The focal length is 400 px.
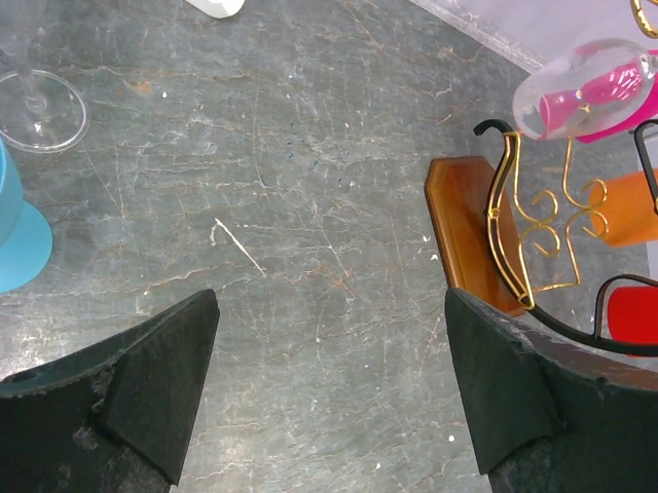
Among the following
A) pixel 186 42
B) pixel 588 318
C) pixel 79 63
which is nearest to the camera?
pixel 79 63

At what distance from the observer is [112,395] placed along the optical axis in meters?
0.082

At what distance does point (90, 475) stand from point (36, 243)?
11.13 inches

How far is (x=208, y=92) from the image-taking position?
1.247ft

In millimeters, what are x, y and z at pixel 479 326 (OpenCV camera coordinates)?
(40, 22, 110)

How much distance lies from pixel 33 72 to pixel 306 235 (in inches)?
10.29

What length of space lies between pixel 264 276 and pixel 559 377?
31.9 centimetres

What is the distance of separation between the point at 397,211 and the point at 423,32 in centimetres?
26.6

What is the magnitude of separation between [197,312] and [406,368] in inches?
13.33

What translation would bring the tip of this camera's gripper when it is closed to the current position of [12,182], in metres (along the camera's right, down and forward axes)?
(-0.143, -0.048, 0.029)

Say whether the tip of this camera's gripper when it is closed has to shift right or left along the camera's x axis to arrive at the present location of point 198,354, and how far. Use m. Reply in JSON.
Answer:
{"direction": "left", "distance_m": 0.042}

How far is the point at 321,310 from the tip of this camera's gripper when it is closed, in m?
0.249

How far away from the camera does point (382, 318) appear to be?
42.5 cm

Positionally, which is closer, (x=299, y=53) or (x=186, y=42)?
(x=186, y=42)

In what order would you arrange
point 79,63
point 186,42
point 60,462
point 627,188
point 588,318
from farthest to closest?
point 588,318, point 627,188, point 186,42, point 79,63, point 60,462

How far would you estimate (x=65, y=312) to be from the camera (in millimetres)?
296

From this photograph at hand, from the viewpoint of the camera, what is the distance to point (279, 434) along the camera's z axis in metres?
0.352

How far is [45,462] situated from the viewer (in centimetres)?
6.5

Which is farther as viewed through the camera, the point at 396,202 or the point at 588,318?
the point at 588,318

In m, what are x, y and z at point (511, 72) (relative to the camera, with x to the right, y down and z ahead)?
(0.275, -0.271, 0.621)

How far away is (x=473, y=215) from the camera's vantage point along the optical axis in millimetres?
503

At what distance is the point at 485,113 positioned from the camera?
1.875 feet

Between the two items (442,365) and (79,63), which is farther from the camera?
(442,365)

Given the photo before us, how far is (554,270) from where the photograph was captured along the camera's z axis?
580 mm

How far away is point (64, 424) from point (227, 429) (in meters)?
0.296

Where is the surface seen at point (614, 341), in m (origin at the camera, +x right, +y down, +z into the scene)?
(0.278, 0.095, 0.395)

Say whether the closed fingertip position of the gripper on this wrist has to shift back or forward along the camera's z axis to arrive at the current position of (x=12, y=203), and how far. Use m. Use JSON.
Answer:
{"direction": "forward", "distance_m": 0.038}
